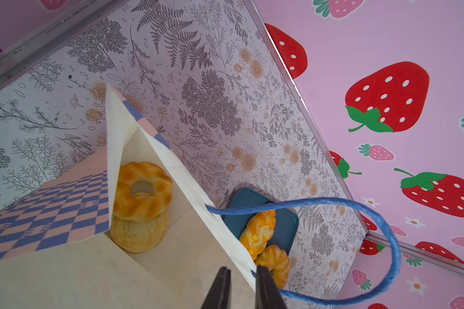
How far ahead of the fingertips, along the gripper's axis, is the round bun at (138,207) (mm)? No need to be exact. Just the number.
=> 175
Left/right offset of the round bun at (138,207) with respect to the end effector (mm)? No need to be exact. Just the number. Count right as positive.
=> -170
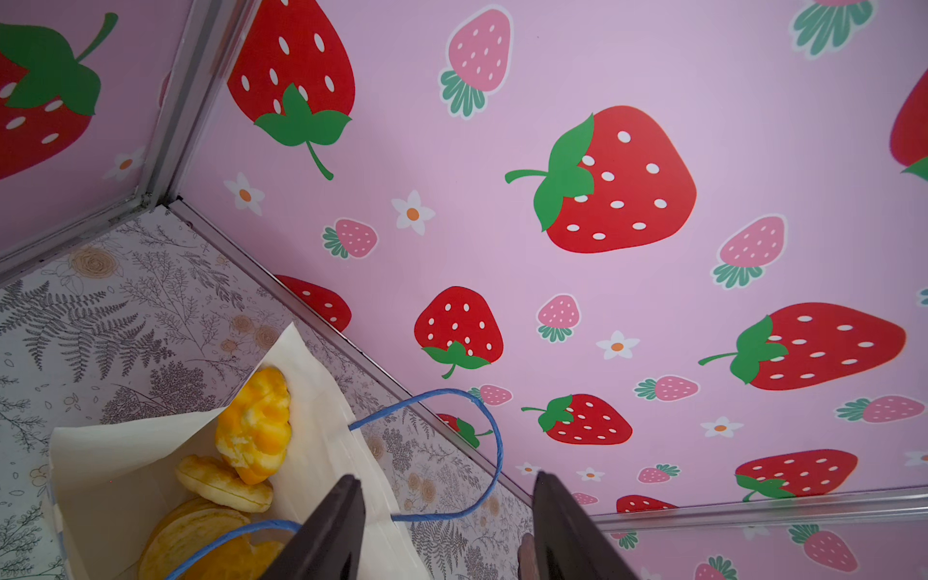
How far ahead of the fingertips, along the gripper's axis, is the pale round bun at (204,474) (mm)? No need to be exact. Just the number.
=> 160
Left/right offset of the pale round bun at (204,474) with respect to the end effector (mm)? No need to be exact. Just the number. Count right as positive.
=> -256
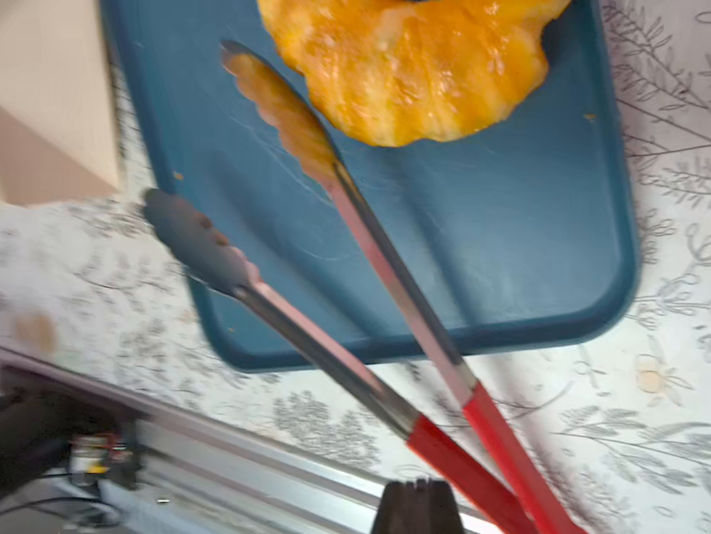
How far ahead of the fingertips, along the gripper's axis, is the dark blue tray at (504,211) (mm)? No need to be exact. Just the number.
=> 142
Left/right offset of the dark blue tray at (504,211) with respect to the end effector (mm)? No need to be exact. Just the number. Positive means right.
=> +45
